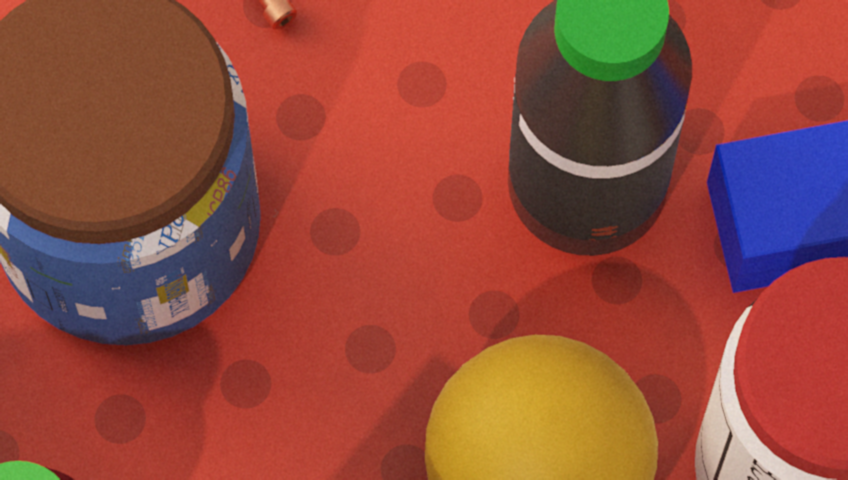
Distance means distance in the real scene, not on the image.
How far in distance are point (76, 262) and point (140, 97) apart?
0.049 m

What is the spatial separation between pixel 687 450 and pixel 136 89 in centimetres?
20.3

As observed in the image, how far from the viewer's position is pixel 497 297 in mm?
974

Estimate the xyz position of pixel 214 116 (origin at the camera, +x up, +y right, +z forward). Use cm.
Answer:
(3.4, -5.7, 88.1)

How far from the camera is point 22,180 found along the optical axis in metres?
0.875

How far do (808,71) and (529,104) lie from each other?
0.453 feet

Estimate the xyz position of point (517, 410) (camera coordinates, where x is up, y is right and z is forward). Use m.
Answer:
(-0.047, 0.026, 0.894)

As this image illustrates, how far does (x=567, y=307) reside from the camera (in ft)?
3.191

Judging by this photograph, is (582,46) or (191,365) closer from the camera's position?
(582,46)

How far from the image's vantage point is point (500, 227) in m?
0.981

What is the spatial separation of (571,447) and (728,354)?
54 millimetres

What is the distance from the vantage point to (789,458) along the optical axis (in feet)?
2.784

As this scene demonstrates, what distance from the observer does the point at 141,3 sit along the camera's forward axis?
0.892m

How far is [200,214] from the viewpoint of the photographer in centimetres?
89.2

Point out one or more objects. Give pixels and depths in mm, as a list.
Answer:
- jar (122, 168): 876 mm

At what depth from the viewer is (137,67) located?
34.88 inches

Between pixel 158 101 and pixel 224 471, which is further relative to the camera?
pixel 224 471
